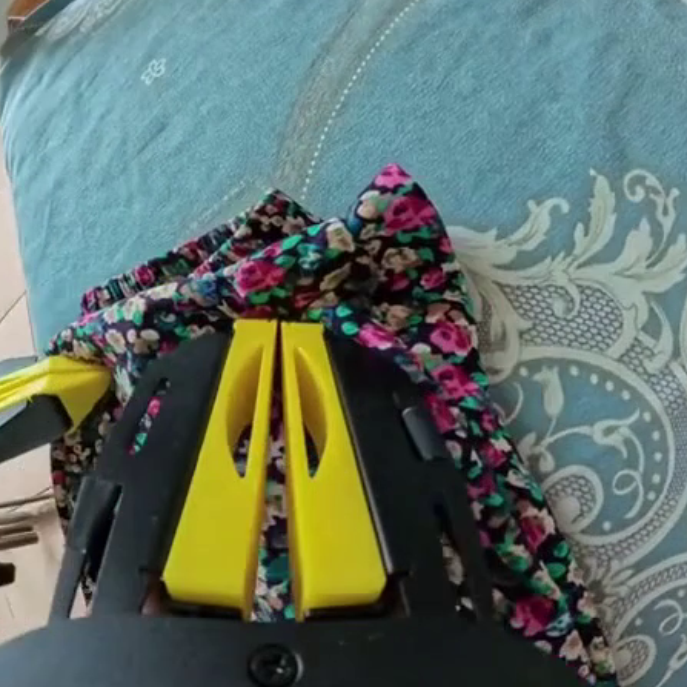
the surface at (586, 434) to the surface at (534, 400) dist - 3 cm
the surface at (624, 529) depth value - 18 cm
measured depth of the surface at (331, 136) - 25 cm
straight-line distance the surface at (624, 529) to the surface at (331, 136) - 27 cm
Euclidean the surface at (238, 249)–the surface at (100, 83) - 30 cm
